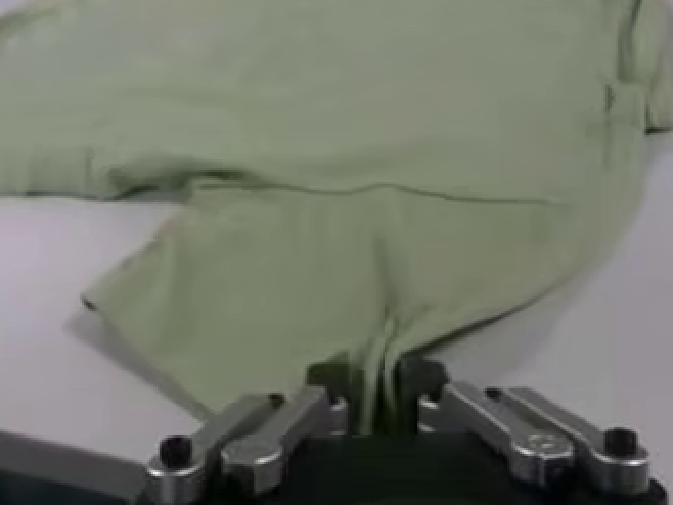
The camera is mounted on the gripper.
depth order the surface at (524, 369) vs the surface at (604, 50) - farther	surface at (604, 50)
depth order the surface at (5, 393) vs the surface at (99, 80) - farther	surface at (99, 80)
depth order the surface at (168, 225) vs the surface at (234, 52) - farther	surface at (234, 52)
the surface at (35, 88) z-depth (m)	0.48
